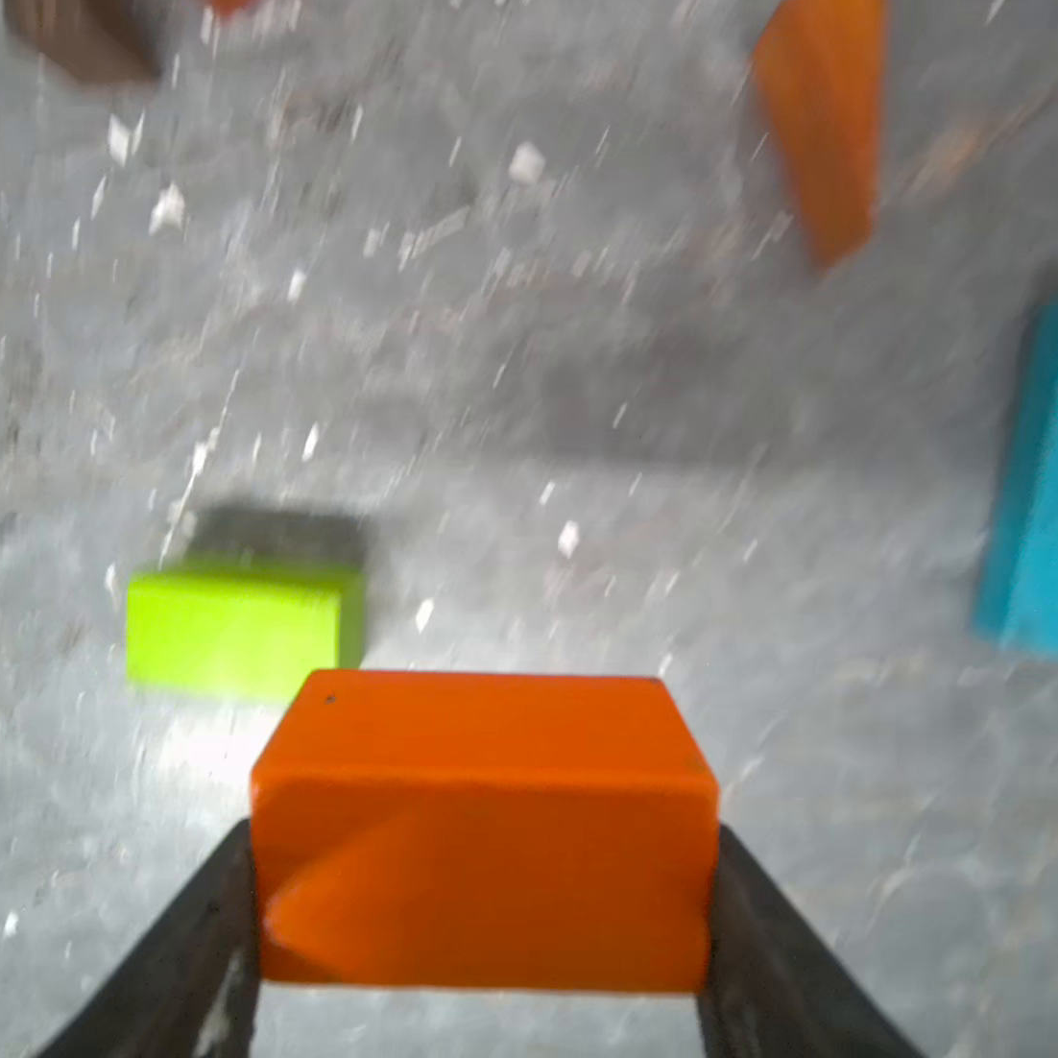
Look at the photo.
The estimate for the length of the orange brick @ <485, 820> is 6.2 cm.
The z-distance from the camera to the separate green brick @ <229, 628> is 17.9 cm.
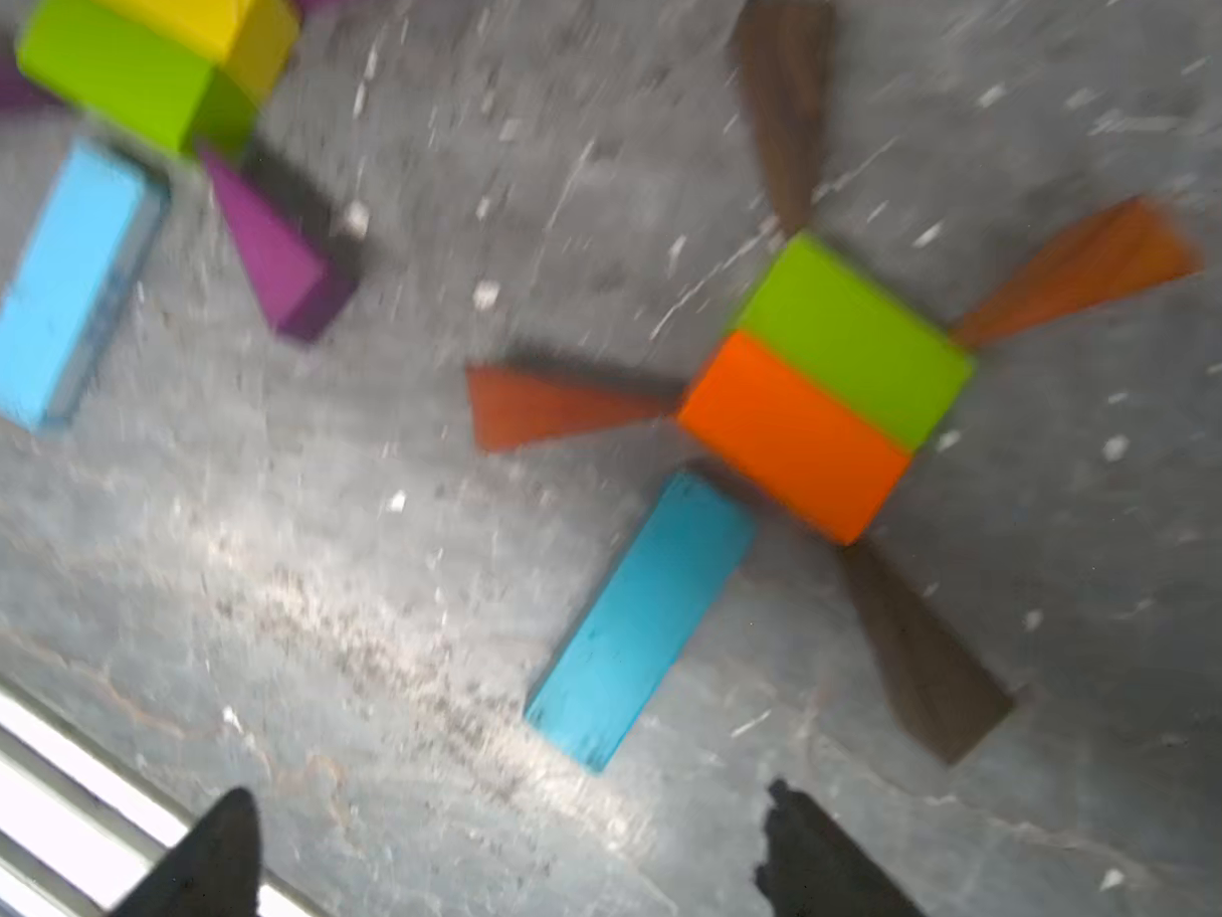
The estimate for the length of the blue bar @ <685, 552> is 8.9 cm.
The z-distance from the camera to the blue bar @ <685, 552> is 20.9 cm.
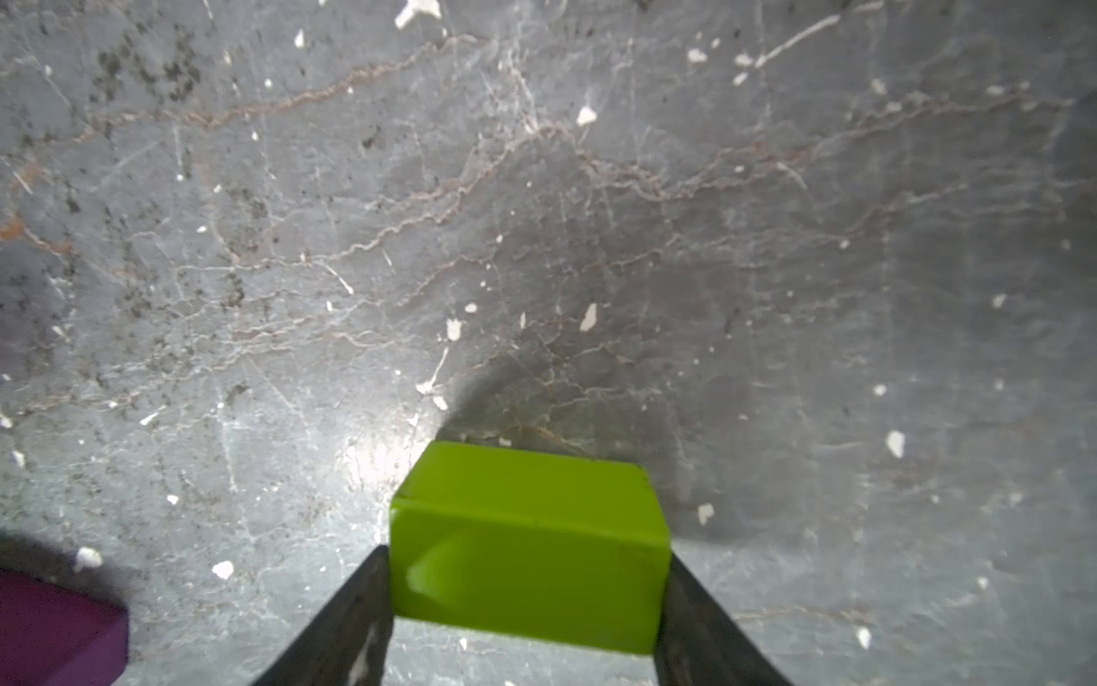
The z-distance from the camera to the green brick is 8.2 cm.
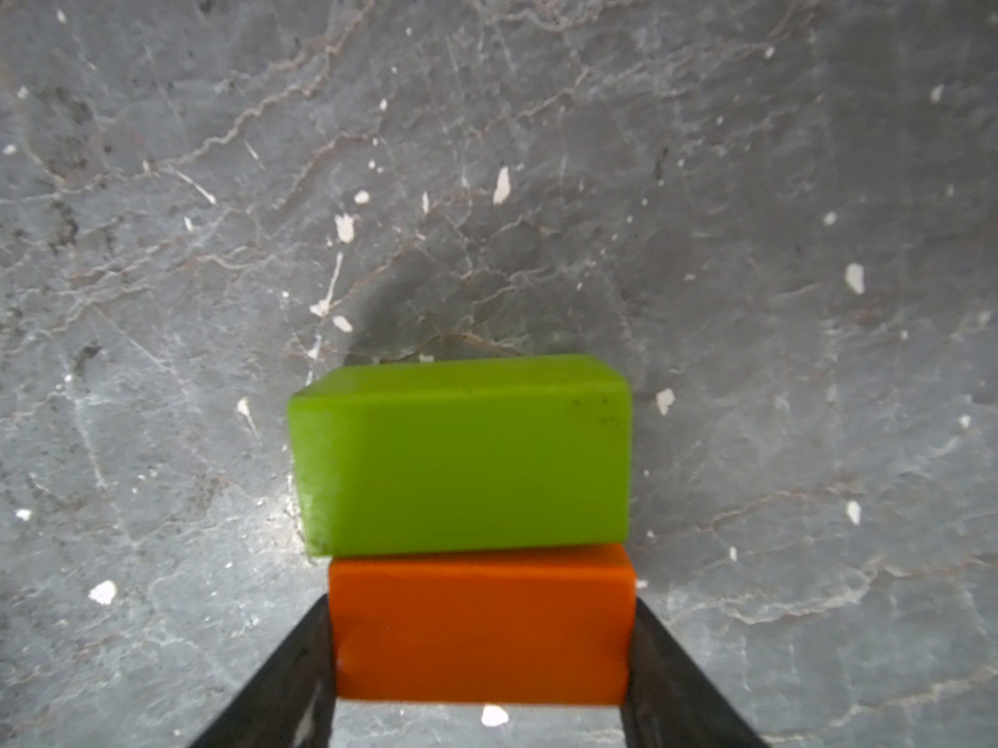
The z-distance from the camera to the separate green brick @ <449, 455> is 7.5 cm.
